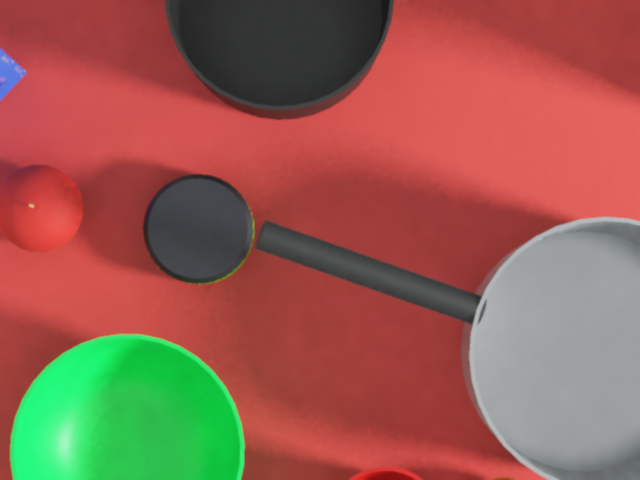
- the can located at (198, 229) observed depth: 142 cm.
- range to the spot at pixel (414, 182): 145 cm.
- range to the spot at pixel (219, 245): 141 cm.
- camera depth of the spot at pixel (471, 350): 133 cm.
